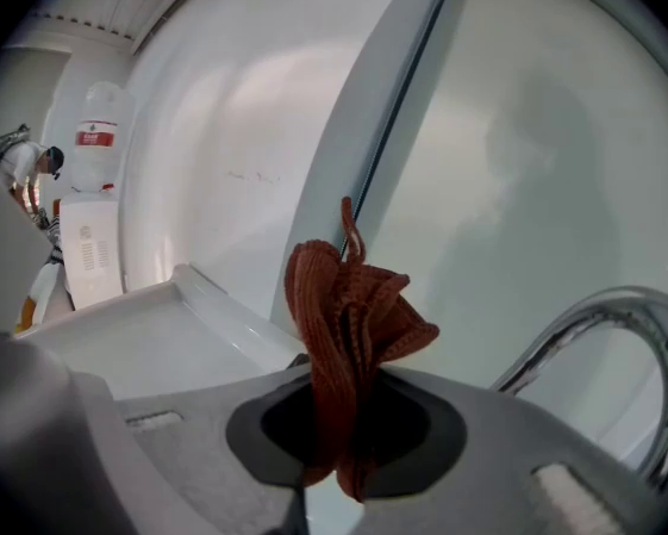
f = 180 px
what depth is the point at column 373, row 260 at 0.345 m
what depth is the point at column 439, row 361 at 0.327 m
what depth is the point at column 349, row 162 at 0.263 m
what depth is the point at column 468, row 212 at 0.265 m
